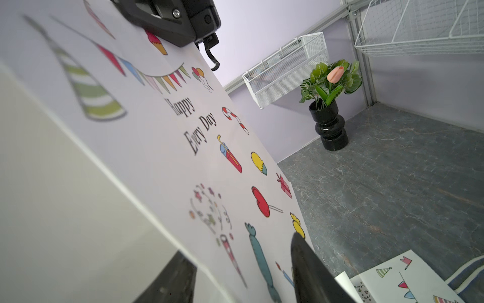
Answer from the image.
the paper at (402, 280) sideways distance from gripper: 299 millimetres right
forward reach from the fingertips to the paper at (402, 280): 122 millimetres
the paper at (402, 280) vertical offset from gripper line, gripper frame: 265 millimetres down
